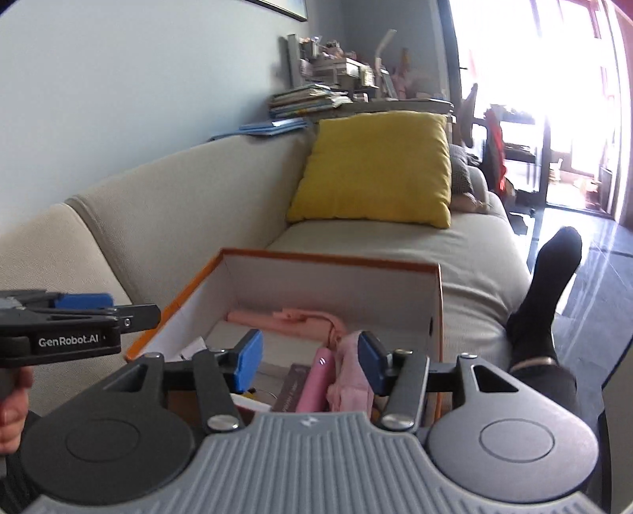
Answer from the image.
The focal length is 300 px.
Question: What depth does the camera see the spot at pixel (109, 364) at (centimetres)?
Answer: 36.9 cm or so.

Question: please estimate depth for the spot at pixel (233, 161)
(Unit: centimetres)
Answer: Around 73.6 cm.

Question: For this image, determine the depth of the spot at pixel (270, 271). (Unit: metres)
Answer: Estimated at 0.414 m.

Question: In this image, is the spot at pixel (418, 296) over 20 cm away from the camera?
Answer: yes

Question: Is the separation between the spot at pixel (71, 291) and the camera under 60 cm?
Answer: yes

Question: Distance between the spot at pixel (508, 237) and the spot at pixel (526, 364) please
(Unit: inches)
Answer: It's about 20.0 in.

